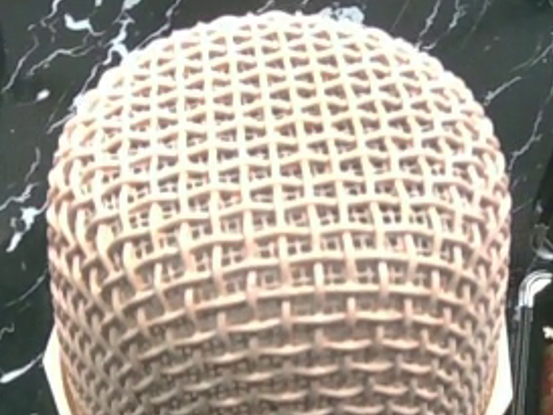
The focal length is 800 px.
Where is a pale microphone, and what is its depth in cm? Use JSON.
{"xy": [280, 276], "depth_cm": 6.3}
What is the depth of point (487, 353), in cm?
7.8
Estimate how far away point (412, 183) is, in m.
0.067
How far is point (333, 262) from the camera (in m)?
0.064
